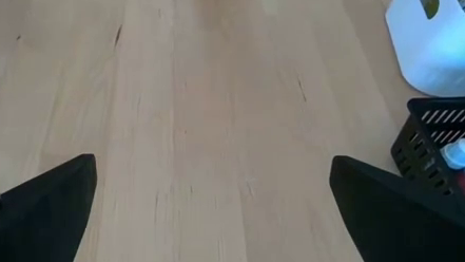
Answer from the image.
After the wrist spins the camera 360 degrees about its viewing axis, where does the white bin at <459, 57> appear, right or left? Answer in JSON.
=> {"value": "right"}
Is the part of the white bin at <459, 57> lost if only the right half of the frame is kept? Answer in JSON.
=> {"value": "no"}
